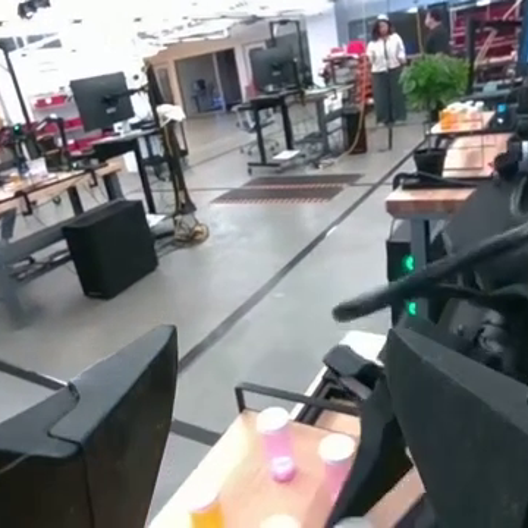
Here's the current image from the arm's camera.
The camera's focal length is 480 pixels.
What move in the gripper's own frame would carry the fingertips to the white cap at (338,446), in centimetres?
To get to the white cap at (338,446): 5.7 centimeters right, 19.3 centimeters down and 19.4 centimeters forward.
Point the gripper at the pink bottle at (272,417): going by the camera picture, up or down?
I'd say down.
Report the distance the pink bottle at (272,417) lies ahead of the fingertips along the gripper's heading. In centimetres, please.
About 24.3 centimeters, forward only.
